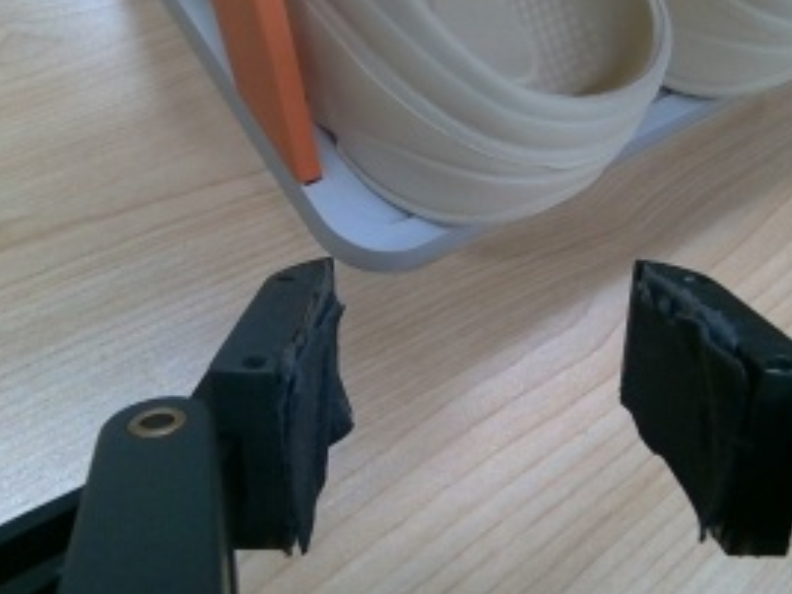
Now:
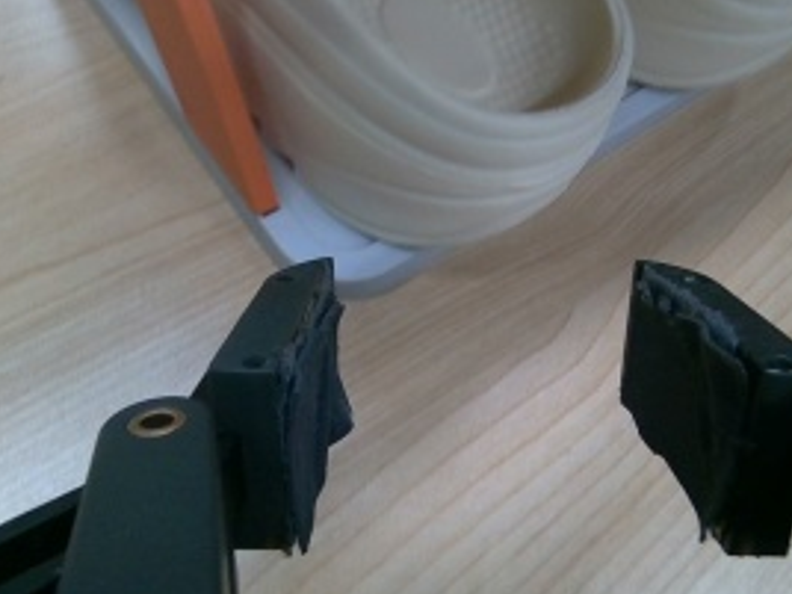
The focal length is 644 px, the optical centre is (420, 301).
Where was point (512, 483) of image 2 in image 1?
[530, 456]
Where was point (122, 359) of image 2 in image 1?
[162, 310]
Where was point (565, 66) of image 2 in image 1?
[604, 60]
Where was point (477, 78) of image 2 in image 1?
[519, 66]
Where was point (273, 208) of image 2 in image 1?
[315, 178]
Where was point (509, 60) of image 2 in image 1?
[551, 52]
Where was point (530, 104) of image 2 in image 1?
[571, 93]
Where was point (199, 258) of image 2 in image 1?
[240, 222]
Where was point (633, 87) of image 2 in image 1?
[663, 92]
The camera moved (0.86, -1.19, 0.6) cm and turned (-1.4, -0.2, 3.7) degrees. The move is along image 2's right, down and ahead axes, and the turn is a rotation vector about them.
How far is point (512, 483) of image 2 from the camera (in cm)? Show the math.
Match in image 1: (530, 456)
Lens distortion: small
Corrected for the turn = (530, 456) rotated by (1.4, 0.2, -3.7) degrees = (541, 432)
Disparity in y = 432 - 483 = -51 px
Pixels from centre = 432 - 301 = 131 px
Depth = (focal length * move down - pixels from centre * move ahead) / disparity = (644 * (-1.19) - 131 * 0.6) / (-51) = (-766.36 - 78.6) / (-51) = -844.96 / (-51) = 16.6 cm
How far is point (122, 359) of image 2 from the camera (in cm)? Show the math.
Match in image 1: (162, 310)
Lens distortion: small
Corrected for the turn = (162, 310) rotated by (1.4, 0.2, -3.7) degrees = (165, 311)
Disparity in y = 311 - 359 = -48 px
Pixels from centre = 311 - 301 = 10 px
Depth = (focal length * move down - pixels from centre * move ahead) / disparity = (644 * (-1.19) - 10 * 0.6) / (-48) = (-766.36 - 6) / (-48) = -772.36 / (-48) = 16.1 cm
